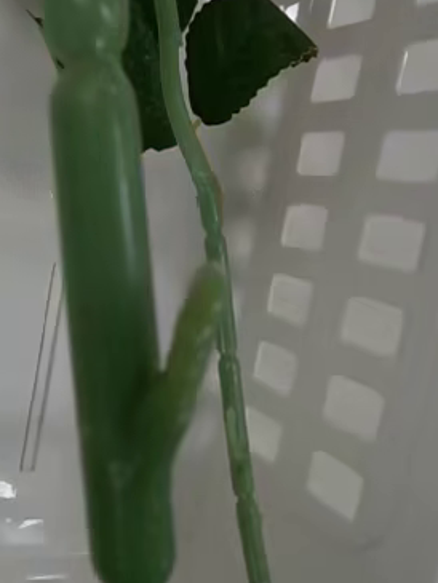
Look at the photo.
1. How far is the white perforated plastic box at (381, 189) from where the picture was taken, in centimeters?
The distance between the camera and the white perforated plastic box at (381, 189) comes out to 19.2 cm.
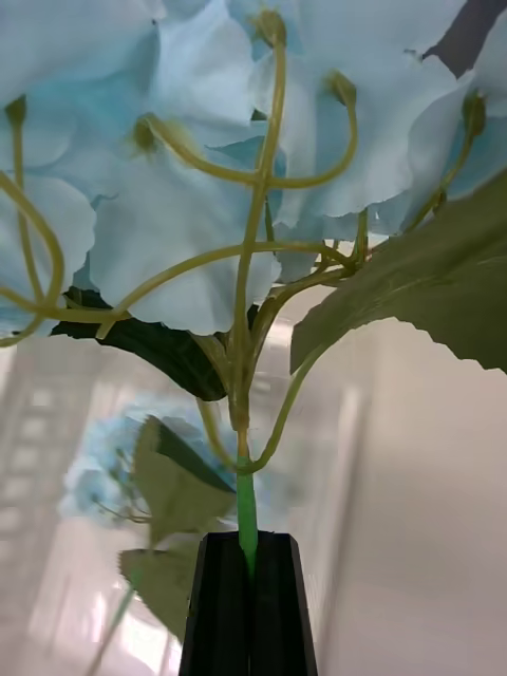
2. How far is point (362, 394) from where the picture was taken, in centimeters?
The distance between the camera and point (362, 394) comes out to 36.2 cm.
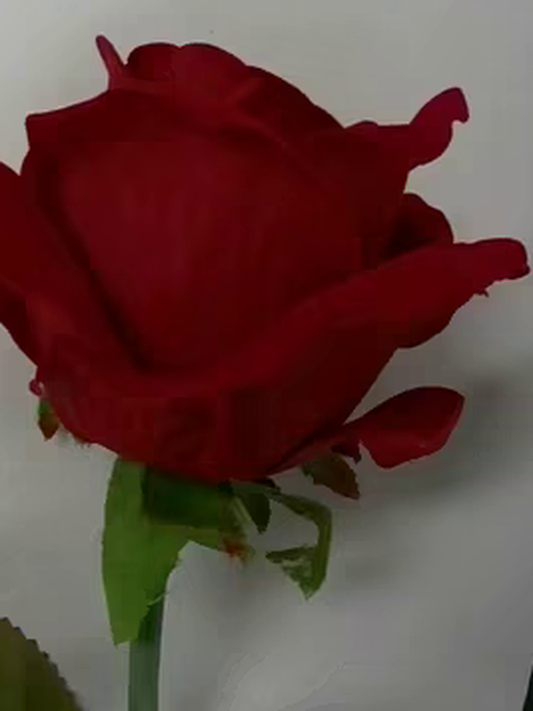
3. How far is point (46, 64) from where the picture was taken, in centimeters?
The distance between the camera and point (46, 64) comes out to 16.4 cm.
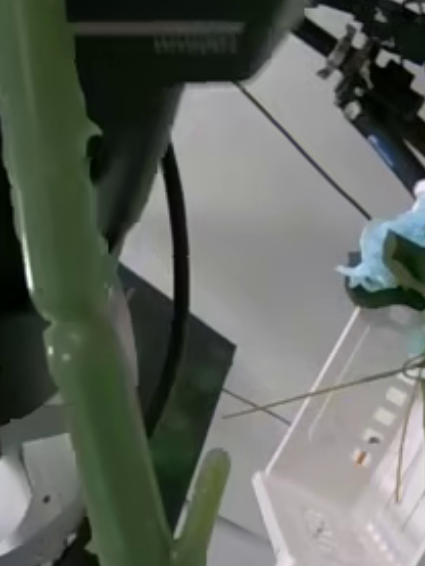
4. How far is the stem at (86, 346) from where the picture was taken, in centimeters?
The distance between the camera and the stem at (86, 346) comes out to 6.9 cm.
